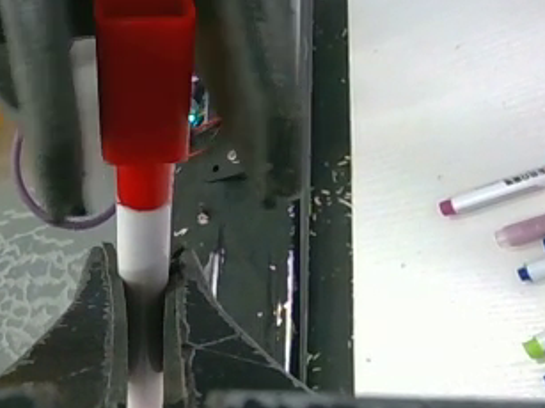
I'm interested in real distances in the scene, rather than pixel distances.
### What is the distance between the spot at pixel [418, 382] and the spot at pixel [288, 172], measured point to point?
~349 mm

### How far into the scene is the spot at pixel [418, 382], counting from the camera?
~403 mm

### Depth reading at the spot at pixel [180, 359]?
~87 mm

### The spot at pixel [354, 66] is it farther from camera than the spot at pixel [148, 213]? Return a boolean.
true

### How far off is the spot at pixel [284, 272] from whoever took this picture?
~477 mm

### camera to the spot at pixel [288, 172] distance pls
~78 mm

